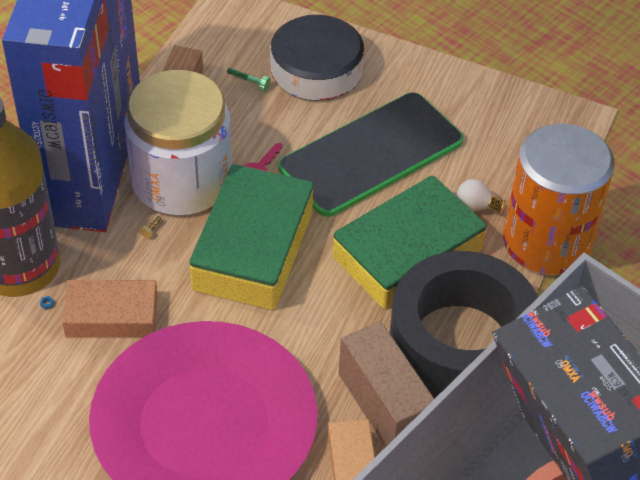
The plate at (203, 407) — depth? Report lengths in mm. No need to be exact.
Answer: 1064 mm
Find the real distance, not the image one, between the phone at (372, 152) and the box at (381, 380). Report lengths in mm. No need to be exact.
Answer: 268 mm
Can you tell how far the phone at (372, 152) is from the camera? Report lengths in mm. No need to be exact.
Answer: 1227 mm
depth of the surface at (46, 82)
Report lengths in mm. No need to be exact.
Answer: 1042 mm
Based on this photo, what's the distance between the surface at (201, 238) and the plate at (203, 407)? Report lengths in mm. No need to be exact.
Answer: 141 mm
